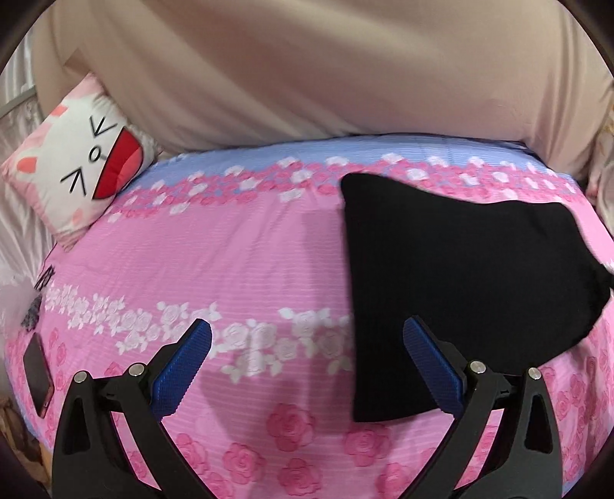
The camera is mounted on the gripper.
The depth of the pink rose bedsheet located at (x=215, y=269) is 251mm.
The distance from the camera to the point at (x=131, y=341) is 190mm.
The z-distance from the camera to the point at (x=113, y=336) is 192mm.
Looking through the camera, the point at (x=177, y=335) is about 196mm away.
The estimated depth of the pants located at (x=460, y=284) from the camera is 184mm.
